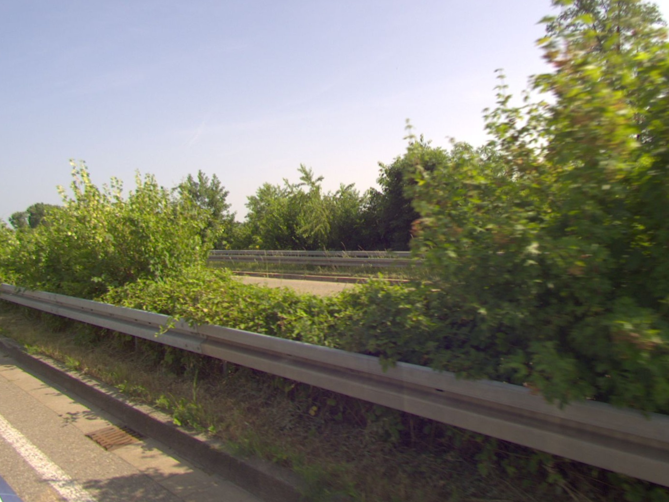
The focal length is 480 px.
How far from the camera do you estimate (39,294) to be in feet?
26.1

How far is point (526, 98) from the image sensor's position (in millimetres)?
3142

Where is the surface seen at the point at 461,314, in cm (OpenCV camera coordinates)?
(279, 134, 1037)

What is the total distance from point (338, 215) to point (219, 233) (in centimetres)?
1721

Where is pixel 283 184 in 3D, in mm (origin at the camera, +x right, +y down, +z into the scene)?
(-2688, -3470, 25927)

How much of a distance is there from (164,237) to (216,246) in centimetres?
74

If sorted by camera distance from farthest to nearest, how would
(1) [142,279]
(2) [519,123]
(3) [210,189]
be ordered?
1. (3) [210,189]
2. (1) [142,279]
3. (2) [519,123]

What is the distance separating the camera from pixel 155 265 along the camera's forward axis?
638 centimetres

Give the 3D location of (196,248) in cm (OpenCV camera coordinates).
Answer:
(-180, -3, 644)

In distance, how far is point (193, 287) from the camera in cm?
672

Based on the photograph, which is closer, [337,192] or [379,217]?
[379,217]

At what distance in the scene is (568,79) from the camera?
224 centimetres

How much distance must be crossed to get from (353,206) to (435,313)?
537 inches

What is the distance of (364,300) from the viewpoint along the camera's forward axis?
13.5 m

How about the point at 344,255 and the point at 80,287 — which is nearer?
the point at 80,287

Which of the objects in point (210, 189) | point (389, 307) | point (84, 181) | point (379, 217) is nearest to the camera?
point (84, 181)

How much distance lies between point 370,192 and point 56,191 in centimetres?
1633

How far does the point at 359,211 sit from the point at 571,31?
2077 cm

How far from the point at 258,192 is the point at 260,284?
97.0ft

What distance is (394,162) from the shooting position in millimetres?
24248

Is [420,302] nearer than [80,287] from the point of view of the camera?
No

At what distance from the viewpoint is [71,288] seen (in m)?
7.31

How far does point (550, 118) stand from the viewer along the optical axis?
9.50ft
